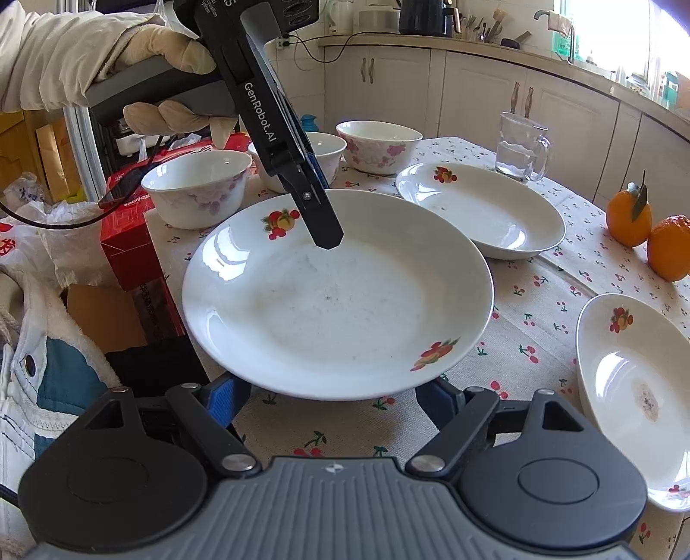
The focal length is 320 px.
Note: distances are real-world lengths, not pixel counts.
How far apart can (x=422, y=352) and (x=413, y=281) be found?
5.5cm

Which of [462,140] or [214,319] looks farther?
[462,140]

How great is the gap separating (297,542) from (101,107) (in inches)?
10.30

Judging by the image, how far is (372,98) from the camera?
1.441 metres

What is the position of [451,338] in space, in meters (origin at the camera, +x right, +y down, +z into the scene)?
(0.054, 0.020, 0.142)

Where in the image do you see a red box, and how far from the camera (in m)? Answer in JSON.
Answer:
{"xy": [129, 241], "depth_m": 0.351}

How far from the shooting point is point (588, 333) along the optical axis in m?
0.170

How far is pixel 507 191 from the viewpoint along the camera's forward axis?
323mm

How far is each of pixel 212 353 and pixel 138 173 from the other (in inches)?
21.63

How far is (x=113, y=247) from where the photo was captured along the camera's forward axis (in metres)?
0.342

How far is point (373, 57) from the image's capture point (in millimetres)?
1282

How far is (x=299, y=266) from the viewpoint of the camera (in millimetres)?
199

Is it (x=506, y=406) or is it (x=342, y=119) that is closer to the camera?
(x=506, y=406)

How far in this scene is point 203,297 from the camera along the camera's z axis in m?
0.152

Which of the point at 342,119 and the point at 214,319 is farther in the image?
the point at 342,119

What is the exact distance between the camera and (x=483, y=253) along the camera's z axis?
0.242 m

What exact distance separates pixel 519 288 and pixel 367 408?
0.544 ft

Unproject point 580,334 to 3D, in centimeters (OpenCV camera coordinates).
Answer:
(15.7, 2.4, 15.9)
